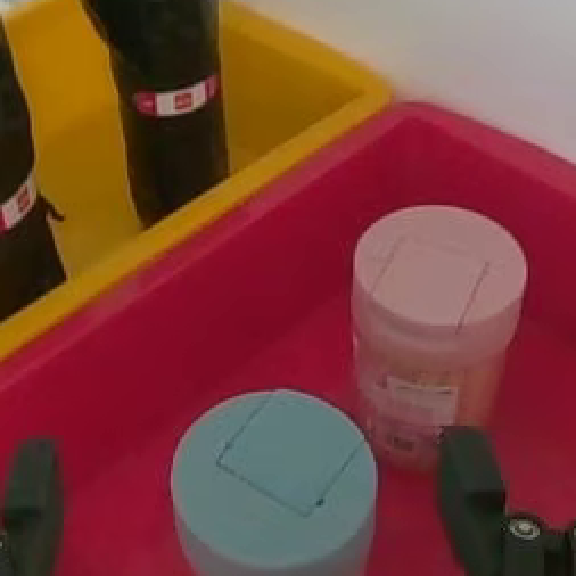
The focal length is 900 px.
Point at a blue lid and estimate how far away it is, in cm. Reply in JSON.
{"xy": [272, 483], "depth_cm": 20.8}
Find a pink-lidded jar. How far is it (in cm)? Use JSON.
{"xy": [440, 283], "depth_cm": 25.1}
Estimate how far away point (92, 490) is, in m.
0.30
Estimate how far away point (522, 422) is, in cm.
30.6
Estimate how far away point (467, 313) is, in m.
0.24
